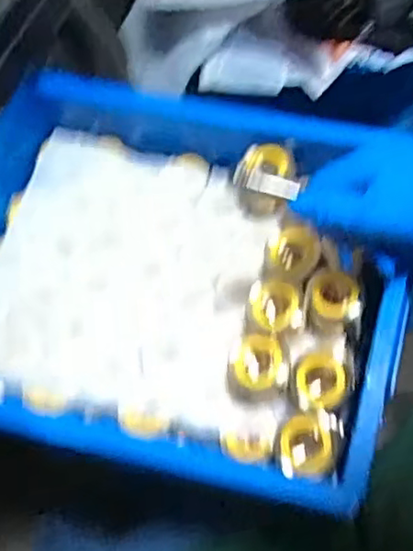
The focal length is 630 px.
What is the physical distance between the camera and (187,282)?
0.489 m

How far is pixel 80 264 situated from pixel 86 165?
3.36 inches

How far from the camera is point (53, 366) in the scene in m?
0.472

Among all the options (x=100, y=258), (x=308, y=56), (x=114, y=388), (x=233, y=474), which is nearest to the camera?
(x=233, y=474)

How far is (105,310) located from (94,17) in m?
0.361

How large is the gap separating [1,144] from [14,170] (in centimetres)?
2.3

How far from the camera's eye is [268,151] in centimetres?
47.3

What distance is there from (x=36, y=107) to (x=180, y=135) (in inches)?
4.66

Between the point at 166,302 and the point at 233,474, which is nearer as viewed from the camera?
the point at 233,474

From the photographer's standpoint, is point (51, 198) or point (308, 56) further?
point (308, 56)

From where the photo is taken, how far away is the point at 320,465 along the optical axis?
1.251 feet

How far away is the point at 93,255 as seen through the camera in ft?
1.684

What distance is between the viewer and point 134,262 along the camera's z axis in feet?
1.658

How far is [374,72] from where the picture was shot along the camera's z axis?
640 mm

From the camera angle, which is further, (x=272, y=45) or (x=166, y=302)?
(x=272, y=45)

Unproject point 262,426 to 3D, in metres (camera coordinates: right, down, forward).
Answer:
(0.039, 0.102, 0.424)

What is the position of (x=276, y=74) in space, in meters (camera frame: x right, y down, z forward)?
(0.074, -0.207, 0.641)

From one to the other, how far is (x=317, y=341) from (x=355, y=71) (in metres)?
0.338

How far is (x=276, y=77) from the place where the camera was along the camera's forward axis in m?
0.642

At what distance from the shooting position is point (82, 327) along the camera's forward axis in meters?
0.486

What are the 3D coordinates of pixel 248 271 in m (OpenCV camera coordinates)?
(0.033, -0.003, 0.483)

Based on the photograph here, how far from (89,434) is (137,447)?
0.109 ft

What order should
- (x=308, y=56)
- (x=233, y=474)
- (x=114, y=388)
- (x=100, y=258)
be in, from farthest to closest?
(x=308, y=56)
(x=100, y=258)
(x=114, y=388)
(x=233, y=474)
